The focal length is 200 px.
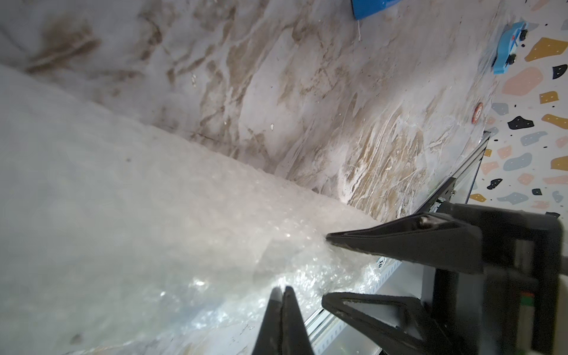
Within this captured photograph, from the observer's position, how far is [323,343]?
0.345 m

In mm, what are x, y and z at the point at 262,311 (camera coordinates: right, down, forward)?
(-12, 76, 127)

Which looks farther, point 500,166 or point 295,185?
point 500,166

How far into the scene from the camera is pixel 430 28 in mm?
227

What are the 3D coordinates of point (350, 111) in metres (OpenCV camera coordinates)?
(0.068, -0.067, 0.196)

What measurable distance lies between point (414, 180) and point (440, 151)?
90 millimetres

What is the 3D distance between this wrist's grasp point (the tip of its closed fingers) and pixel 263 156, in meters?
0.094

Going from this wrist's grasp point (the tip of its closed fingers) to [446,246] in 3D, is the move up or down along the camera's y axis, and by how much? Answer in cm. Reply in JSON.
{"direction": "up", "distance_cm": 2.1}

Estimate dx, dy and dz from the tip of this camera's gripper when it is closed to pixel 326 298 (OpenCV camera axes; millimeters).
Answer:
(33, 28, 52)

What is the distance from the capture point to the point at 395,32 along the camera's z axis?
0.642 feet

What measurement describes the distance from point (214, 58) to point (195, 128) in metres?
0.039

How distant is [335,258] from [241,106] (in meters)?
0.121

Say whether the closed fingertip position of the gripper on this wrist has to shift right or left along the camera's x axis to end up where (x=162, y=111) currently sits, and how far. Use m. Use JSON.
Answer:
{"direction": "left", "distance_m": 0.065}

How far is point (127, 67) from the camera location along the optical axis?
95 mm

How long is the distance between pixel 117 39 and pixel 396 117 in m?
0.269

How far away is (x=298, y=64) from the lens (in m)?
0.147

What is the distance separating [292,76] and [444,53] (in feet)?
0.836

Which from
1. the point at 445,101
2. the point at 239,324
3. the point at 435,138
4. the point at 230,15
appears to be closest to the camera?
the point at 230,15

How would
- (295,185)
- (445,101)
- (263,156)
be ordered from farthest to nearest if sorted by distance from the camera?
1. (445,101)
2. (295,185)
3. (263,156)

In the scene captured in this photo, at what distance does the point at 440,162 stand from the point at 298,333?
0.459m

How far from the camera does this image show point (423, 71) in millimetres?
250

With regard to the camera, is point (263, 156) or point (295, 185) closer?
point (263, 156)

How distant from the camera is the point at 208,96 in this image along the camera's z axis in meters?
0.119

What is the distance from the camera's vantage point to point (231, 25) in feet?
0.375

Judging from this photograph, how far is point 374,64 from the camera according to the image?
194 mm

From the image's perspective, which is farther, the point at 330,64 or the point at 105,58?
the point at 330,64

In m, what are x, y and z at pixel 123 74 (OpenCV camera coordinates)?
(-0.075, -0.049, 0.095)
